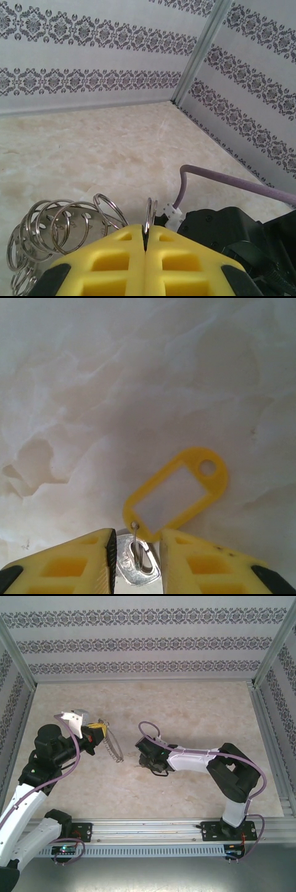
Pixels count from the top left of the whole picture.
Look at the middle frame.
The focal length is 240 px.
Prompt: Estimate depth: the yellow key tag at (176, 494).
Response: About 99 mm

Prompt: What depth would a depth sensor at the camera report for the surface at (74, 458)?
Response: About 115 mm

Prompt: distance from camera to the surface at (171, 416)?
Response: About 96 mm

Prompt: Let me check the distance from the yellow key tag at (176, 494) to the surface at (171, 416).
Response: About 31 mm

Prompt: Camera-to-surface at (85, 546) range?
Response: About 74 mm

